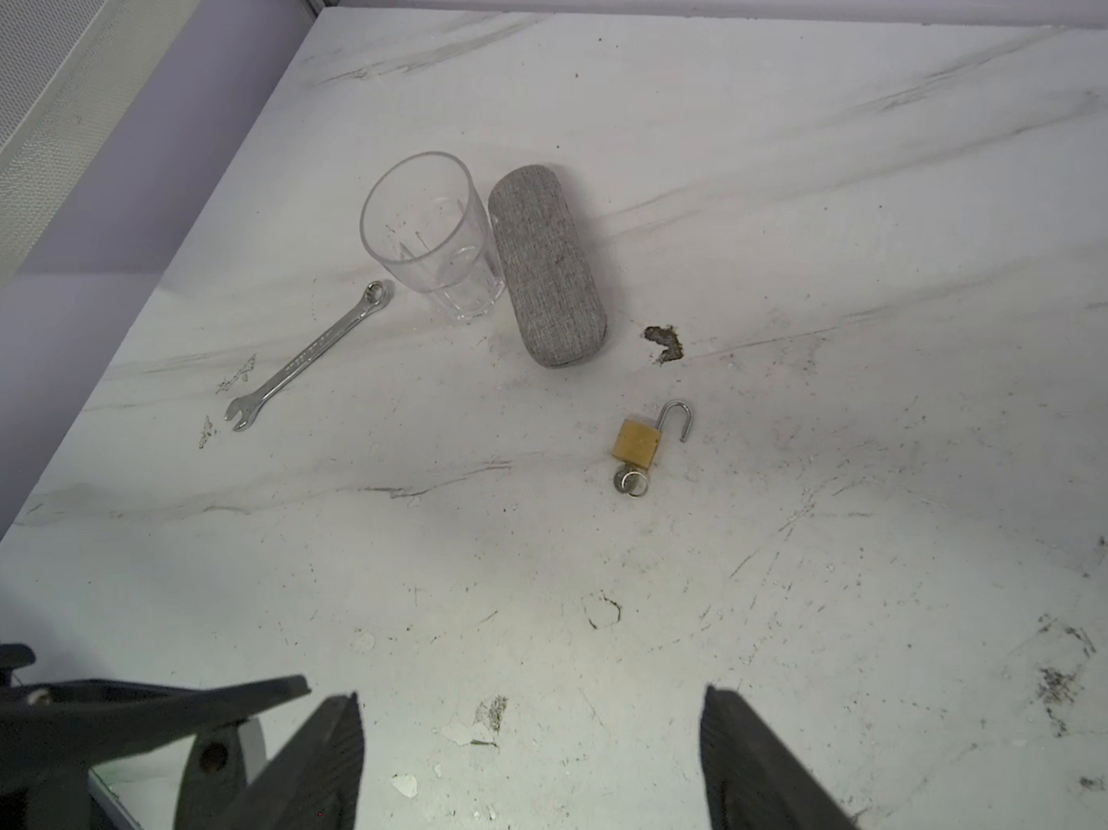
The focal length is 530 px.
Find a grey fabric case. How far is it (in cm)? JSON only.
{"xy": [552, 268], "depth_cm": 36.5}
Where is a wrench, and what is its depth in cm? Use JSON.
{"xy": [307, 358], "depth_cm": 45.6}
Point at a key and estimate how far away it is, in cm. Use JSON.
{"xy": [630, 482], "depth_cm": 33.8}
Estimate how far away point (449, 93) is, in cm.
51.1
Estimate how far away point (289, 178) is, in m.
0.547
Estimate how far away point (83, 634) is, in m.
0.439
